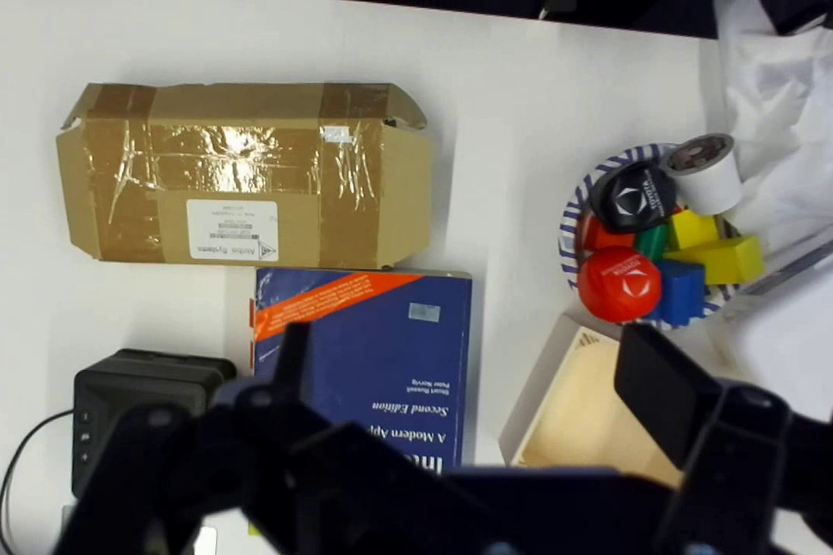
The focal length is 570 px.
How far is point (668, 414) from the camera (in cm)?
13.5
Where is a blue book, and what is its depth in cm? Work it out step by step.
Position in the image: (389, 317)
Edge pixels: (253, 361), (466, 374)
Apparent size = sqrt((466 - 253)^2 + (374 - 361)^2) = 213 px
Actual size: about 18.7 cm
Distance from the camera = focal length * actual size / apparent size = 570 * 18.7 / 213 = 50.0 cm
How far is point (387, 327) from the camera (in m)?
0.484
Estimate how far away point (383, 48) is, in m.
0.497
